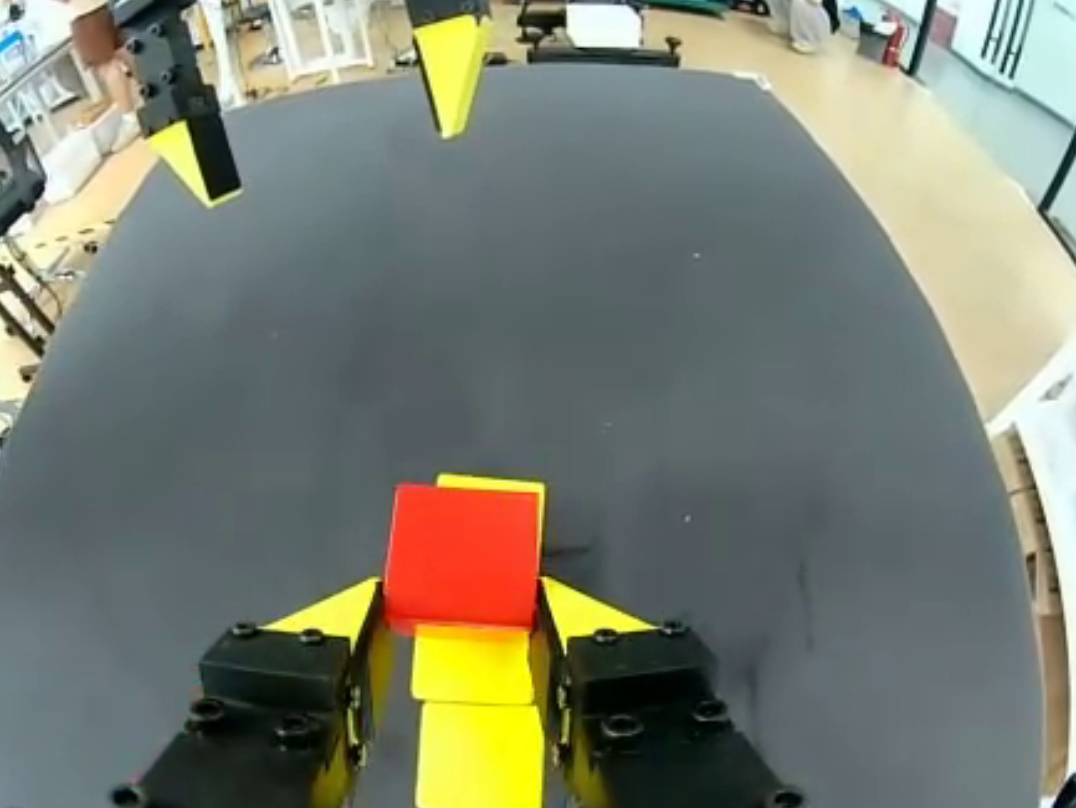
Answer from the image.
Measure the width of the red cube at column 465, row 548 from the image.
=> 3.1 centimeters.
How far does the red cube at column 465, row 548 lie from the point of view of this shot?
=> 10.5 centimeters.
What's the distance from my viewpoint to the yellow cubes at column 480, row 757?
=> 10.4 centimeters.
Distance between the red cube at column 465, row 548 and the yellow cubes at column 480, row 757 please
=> 5.5 centimeters.
